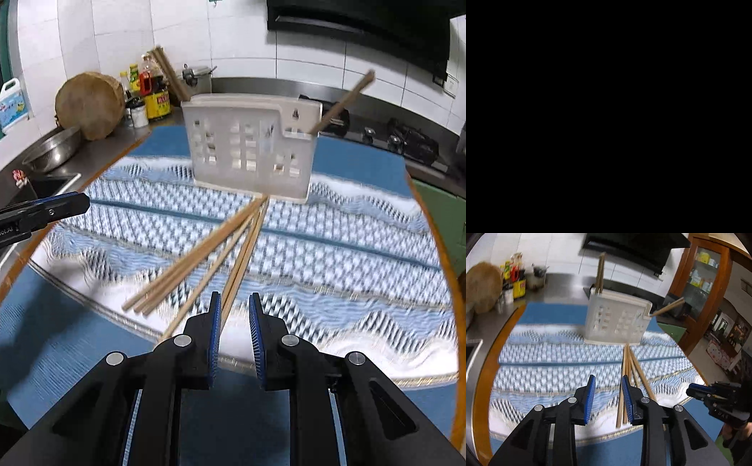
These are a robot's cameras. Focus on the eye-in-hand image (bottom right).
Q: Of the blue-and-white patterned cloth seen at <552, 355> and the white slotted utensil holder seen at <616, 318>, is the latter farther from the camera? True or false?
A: true
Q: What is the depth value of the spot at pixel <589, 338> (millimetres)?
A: From the lens, the spot at pixel <589, 338> is about 320 millimetres away.
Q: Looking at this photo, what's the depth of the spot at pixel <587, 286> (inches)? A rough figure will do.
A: Along the camera's viewing axis, the spot at pixel <587, 286> is 38 inches out.
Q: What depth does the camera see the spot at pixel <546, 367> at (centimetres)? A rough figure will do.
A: The spot at pixel <546, 367> is at a depth of 23 centimetres.
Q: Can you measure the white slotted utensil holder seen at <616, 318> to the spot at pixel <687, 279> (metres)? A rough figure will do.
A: The vector from the white slotted utensil holder seen at <616, 318> to the spot at pixel <687, 279> has a length of 1.46 metres.
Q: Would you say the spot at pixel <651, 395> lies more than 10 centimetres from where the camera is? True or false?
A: true
